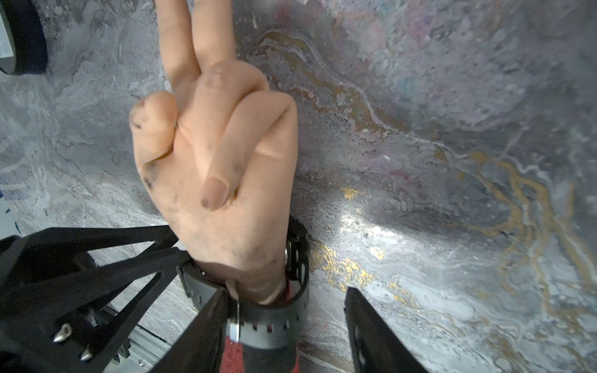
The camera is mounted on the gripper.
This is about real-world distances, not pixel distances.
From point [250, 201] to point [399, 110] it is 84 millimetres.
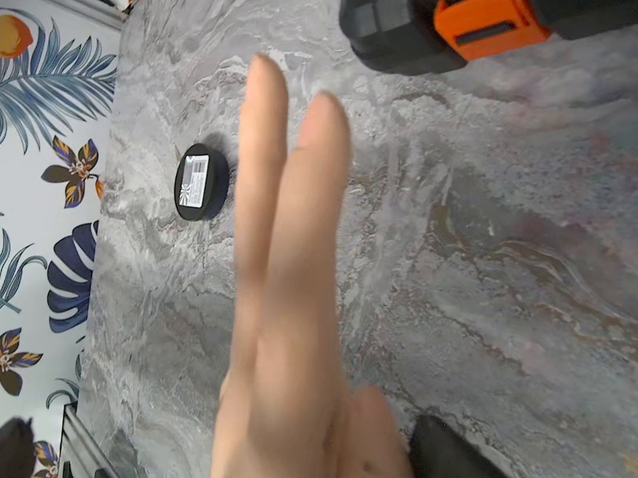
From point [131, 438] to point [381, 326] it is 409 millimetres.
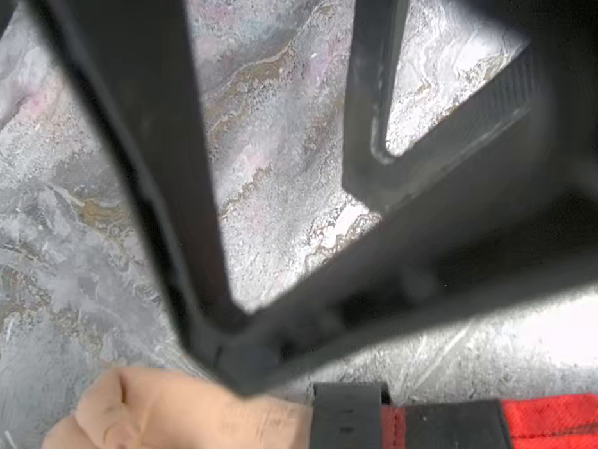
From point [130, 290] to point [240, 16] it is 133 millimetres.
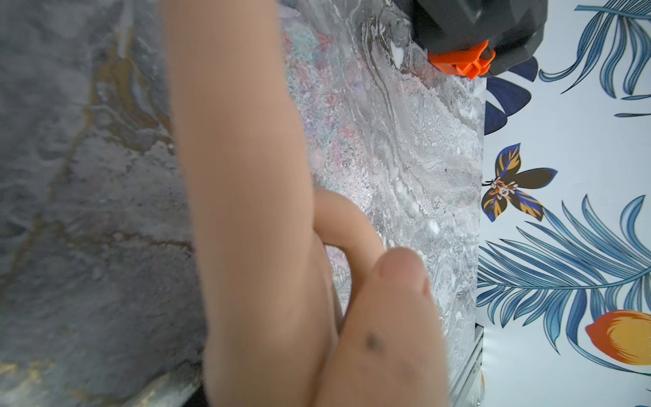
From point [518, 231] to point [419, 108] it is 333 millimetres.
